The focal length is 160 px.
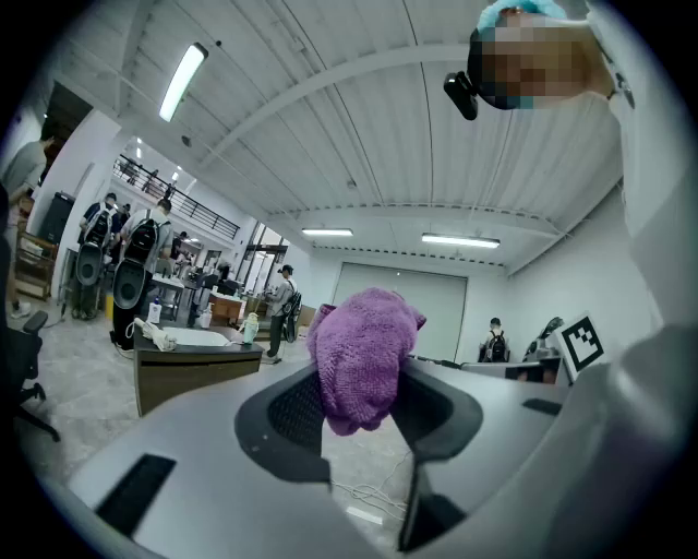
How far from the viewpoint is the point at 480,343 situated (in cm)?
311.2

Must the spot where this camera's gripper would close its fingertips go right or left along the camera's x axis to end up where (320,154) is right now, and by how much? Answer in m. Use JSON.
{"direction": "left", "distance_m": 0.402}

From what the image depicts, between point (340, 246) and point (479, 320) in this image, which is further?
point (340, 246)

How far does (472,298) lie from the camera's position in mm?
3389

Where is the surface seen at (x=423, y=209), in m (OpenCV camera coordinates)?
(1.083, -1.031, 2.259)

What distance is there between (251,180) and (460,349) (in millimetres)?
5530

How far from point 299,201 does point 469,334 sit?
4.703m

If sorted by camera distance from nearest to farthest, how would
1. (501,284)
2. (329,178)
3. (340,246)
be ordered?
(329,178) → (501,284) → (340,246)

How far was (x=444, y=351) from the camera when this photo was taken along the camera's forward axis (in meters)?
3.427

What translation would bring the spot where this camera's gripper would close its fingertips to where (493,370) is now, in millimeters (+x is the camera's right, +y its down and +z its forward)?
(166, 61, 39)

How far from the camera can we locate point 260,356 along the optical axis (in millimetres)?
1040

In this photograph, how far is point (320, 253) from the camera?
5.127 meters

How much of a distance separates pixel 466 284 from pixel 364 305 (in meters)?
4.460

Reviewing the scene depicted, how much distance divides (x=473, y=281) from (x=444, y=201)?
245.5 cm

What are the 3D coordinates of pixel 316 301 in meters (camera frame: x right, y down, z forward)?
(-1.030, 0.720, 4.819)

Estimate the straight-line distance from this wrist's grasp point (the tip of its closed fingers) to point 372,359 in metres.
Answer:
0.041

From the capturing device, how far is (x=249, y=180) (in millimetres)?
2327

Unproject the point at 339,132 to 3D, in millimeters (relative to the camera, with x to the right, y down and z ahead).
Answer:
(-126, -1553, 1428)

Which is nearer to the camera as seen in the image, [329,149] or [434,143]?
[434,143]

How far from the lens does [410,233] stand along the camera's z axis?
3.115 metres

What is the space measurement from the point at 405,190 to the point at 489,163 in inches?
43.23

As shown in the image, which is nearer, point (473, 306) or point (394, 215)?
point (394, 215)

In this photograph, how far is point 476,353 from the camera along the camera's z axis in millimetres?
3113

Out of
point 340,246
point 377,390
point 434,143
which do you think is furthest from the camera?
point 340,246

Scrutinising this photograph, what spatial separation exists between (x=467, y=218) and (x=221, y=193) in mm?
4344

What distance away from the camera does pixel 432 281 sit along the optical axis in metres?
3.886

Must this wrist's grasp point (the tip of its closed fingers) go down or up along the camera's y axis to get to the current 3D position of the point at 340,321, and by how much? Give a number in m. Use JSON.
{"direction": "up", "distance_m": 0.031}
